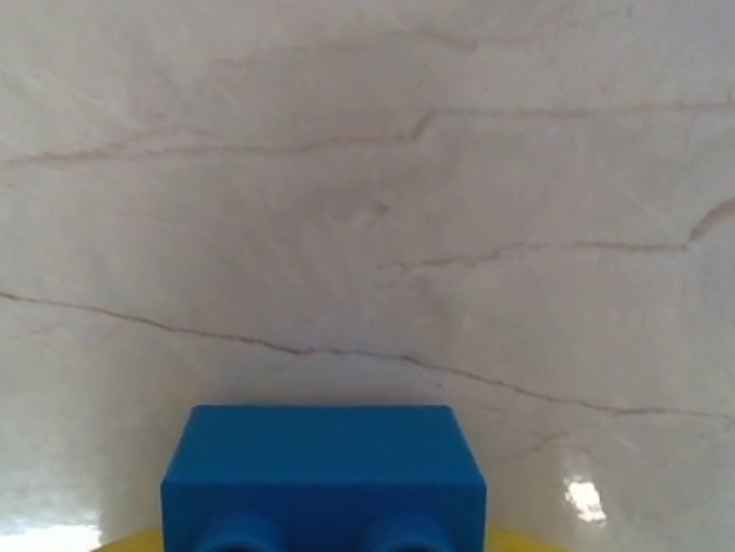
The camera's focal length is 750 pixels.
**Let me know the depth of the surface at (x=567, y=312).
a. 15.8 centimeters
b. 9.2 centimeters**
b

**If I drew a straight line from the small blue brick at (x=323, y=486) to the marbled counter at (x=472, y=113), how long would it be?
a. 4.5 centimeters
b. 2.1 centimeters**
a

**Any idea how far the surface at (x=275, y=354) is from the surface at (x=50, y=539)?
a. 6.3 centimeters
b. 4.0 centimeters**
b

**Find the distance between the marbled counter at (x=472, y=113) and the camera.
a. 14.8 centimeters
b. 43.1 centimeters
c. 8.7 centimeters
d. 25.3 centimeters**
c

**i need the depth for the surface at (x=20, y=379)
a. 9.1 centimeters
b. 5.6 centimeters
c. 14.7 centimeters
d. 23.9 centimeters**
a

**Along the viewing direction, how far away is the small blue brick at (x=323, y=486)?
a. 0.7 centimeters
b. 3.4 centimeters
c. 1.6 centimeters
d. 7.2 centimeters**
d

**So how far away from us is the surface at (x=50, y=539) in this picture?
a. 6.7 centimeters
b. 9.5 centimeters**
b

